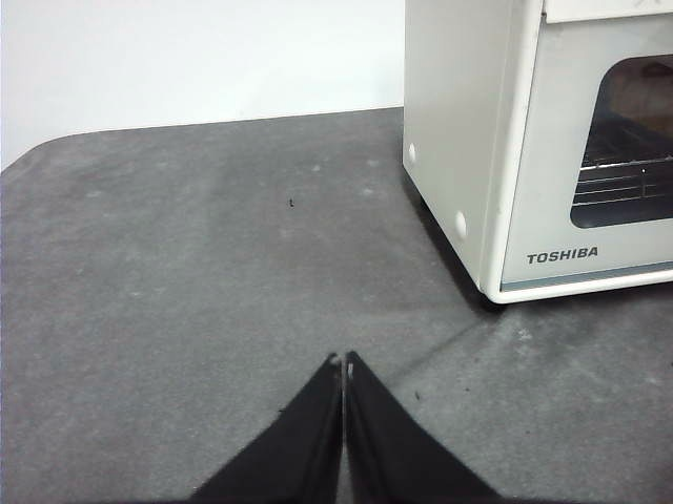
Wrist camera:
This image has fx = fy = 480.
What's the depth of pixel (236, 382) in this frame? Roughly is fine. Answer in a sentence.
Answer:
From the lens, pixel (236, 382) is about 27 cm away.
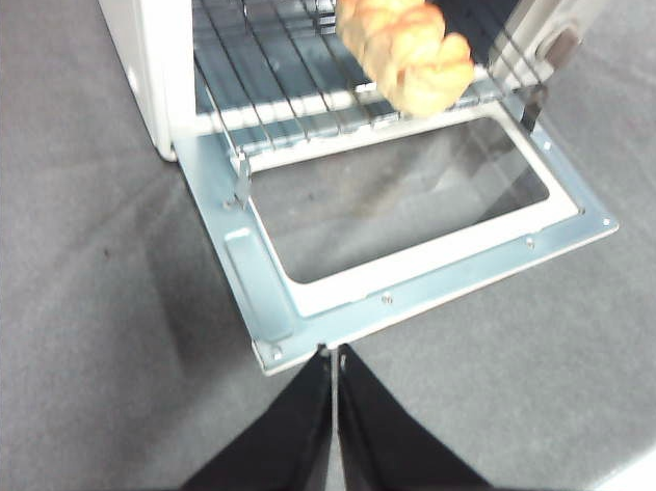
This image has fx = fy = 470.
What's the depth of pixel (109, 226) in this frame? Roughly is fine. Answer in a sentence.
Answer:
From the lens, pixel (109, 226) is about 31 cm away.
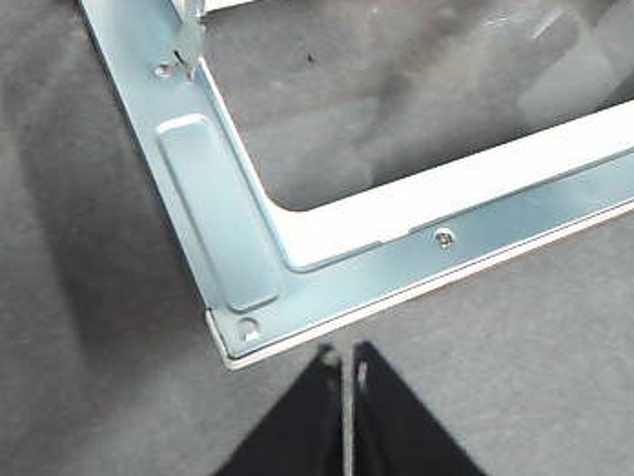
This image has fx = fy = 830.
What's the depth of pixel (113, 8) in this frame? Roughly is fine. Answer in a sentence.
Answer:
From the lens, pixel (113, 8) is about 30 cm away.
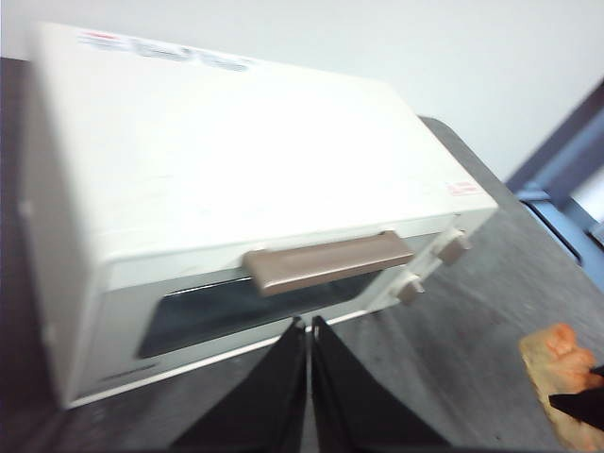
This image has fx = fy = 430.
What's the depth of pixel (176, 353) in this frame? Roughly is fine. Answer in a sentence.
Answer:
From the lens, pixel (176, 353) is about 33 cm away.
